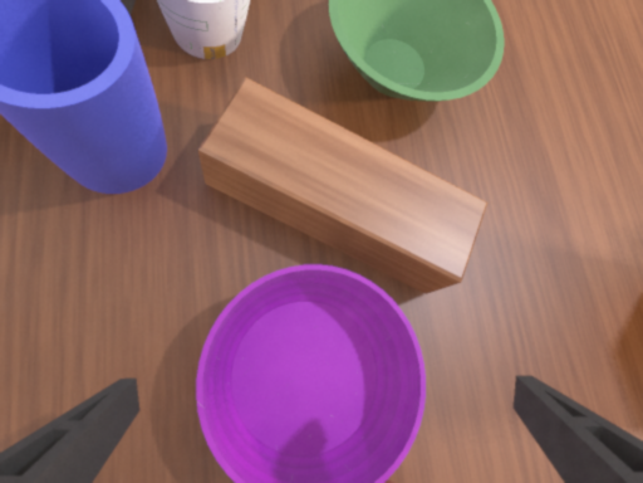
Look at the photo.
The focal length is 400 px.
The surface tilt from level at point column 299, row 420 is 0 degrees.
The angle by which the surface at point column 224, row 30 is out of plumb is 9 degrees.
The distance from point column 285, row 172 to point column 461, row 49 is 135 mm.
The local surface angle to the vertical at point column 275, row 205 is 0 degrees.
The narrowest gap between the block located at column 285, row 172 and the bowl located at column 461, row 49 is 30 mm.
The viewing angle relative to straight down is 19 degrees.
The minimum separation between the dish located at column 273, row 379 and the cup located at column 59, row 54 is 70 mm.
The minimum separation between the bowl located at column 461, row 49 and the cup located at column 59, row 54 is 87 mm.
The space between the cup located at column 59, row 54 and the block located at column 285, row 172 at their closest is 20 mm.
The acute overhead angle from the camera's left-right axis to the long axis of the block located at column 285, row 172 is 25 degrees.
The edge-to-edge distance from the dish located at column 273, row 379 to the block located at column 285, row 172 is 16 mm.
